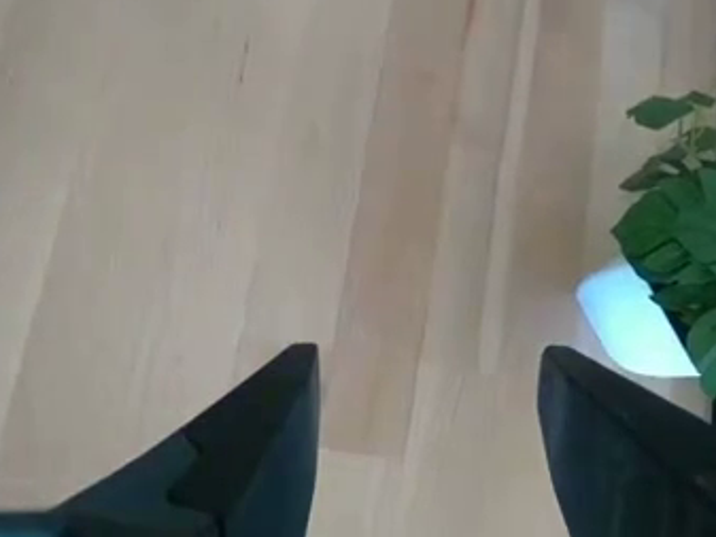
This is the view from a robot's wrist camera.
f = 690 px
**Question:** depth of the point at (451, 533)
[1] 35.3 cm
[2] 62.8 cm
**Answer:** 1

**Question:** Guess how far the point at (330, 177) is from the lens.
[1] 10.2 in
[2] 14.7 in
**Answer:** 2

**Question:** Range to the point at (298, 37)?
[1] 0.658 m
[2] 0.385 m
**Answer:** 2

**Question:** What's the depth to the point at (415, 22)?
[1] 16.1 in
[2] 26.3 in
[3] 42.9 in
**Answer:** 1

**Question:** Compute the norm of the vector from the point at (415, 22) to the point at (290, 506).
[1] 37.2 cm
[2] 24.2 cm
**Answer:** 1

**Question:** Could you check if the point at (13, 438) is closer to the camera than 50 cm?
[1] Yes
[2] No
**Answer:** 1

